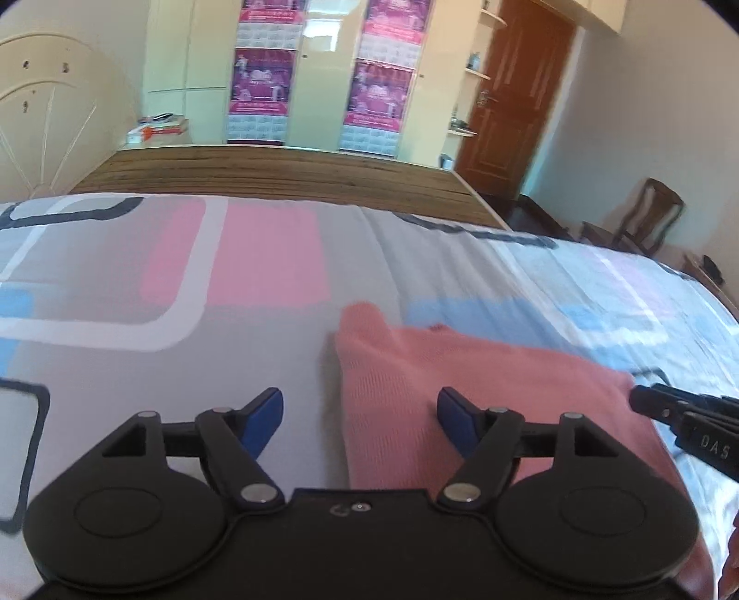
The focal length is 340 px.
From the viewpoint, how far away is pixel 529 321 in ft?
0.97

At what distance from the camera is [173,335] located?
21.0 cm

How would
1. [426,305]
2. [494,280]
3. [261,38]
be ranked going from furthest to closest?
1. [261,38]
2. [494,280]
3. [426,305]

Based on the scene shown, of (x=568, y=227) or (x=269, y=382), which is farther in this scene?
(x=568, y=227)

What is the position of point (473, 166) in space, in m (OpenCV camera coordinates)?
(1.008, -1.328, 2.808)

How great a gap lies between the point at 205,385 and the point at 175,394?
2.0 cm

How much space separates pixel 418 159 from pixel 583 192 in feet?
4.89

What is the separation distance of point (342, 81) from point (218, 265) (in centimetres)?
209.5

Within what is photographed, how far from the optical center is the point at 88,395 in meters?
0.16

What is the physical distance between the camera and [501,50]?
204.6cm

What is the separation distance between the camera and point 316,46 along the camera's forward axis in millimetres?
1616

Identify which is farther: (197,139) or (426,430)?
(197,139)

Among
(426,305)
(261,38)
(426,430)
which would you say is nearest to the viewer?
(426,430)

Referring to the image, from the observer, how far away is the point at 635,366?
11.01 inches

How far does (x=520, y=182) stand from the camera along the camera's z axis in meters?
2.99

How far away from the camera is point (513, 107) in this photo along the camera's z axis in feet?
8.00

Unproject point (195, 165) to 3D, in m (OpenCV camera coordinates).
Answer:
(-0.767, -0.675, 1.340)

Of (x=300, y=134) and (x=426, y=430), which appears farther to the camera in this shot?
(x=300, y=134)

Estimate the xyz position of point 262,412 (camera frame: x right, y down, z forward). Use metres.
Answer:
(-0.037, 0.037, 0.120)

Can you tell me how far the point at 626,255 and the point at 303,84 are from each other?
202.6 centimetres

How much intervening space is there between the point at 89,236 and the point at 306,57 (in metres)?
2.04

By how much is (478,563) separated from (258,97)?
2315mm

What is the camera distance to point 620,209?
1.98m
